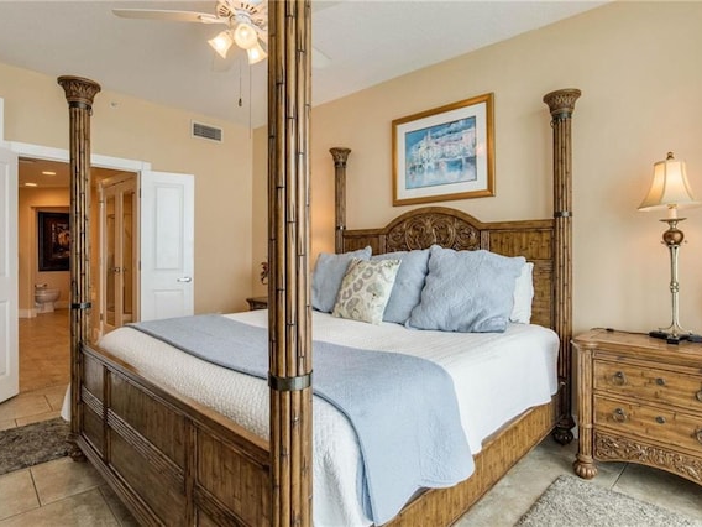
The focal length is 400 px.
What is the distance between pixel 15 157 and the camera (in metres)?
3.38

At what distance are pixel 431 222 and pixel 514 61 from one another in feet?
4.23

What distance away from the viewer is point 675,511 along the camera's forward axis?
1.87 metres

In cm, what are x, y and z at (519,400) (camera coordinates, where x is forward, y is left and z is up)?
(195, -82, -66)

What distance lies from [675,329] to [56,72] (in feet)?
16.5

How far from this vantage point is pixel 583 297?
264 cm

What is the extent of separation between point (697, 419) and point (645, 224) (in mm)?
1107

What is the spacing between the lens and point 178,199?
4.32 meters

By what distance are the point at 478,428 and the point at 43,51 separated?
4.12 metres

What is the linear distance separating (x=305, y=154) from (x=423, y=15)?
90.7 inches

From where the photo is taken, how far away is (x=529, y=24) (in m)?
2.77

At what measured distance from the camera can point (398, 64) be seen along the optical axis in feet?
11.0

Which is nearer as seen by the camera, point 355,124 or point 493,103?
point 493,103

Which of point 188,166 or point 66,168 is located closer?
point 188,166

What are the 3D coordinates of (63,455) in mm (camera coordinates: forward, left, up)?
(2349, 1719, -1149)

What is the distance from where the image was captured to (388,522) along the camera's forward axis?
123cm

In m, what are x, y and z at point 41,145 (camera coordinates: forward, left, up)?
(3.58, 2.83, 1.08)

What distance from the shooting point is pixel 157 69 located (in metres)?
3.49

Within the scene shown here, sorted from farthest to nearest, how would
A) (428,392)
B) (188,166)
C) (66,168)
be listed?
(66,168) → (188,166) → (428,392)

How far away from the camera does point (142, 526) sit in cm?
155

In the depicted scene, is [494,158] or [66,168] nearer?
[494,158]

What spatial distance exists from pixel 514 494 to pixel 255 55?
277 centimetres

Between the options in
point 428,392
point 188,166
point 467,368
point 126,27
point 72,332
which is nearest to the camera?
point 428,392
